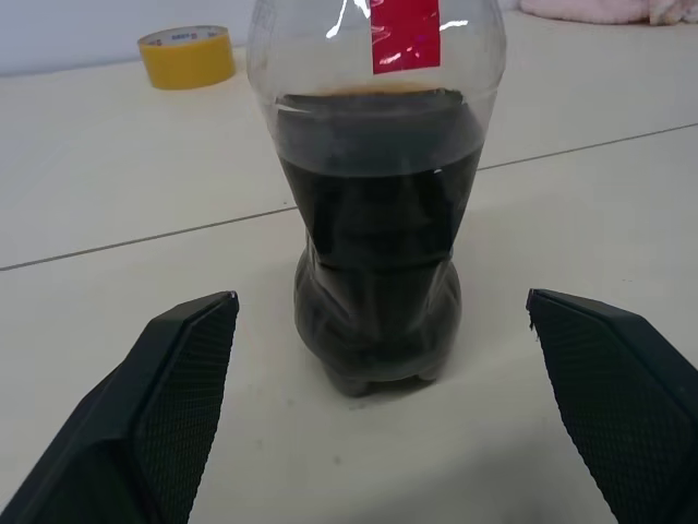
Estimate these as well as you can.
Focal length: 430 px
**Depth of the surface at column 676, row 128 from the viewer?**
29.9 cm

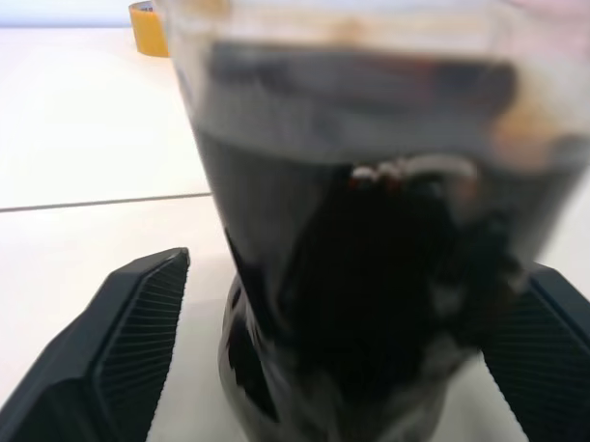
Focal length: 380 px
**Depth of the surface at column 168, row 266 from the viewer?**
8.5 cm

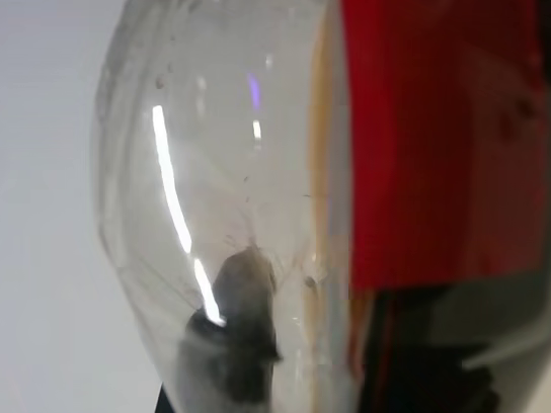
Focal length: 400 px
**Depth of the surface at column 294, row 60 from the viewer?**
25.0 cm

